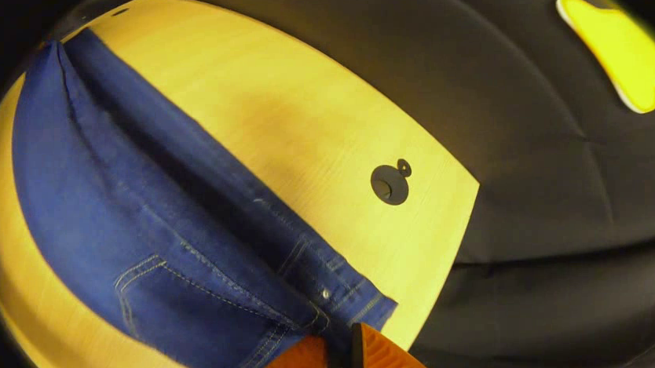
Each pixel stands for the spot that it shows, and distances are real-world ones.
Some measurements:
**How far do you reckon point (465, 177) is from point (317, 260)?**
280 millimetres

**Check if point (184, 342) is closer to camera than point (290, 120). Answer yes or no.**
yes

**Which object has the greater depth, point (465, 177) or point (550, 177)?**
point (465, 177)

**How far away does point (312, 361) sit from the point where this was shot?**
88 millimetres

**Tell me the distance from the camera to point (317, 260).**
213 millimetres

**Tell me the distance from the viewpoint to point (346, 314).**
198 millimetres

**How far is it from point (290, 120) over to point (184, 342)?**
269 millimetres

